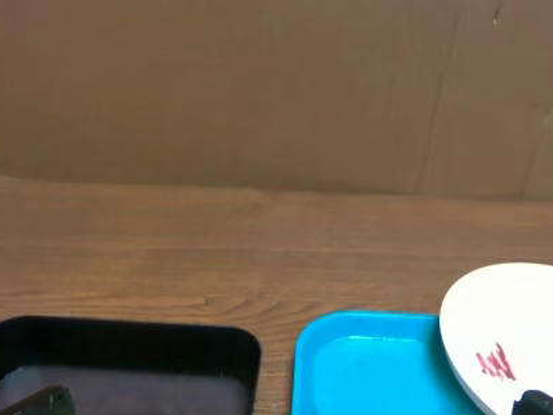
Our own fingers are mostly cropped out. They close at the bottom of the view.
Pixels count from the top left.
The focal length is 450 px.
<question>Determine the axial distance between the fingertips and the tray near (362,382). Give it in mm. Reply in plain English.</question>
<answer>Estimated 175 mm.</answer>
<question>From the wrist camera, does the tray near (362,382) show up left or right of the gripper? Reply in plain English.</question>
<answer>Right for the tray near (362,382).</answer>
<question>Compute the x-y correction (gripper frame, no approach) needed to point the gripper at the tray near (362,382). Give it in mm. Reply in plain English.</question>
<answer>You'd move 48 mm to the right and 151 mm down.</answer>
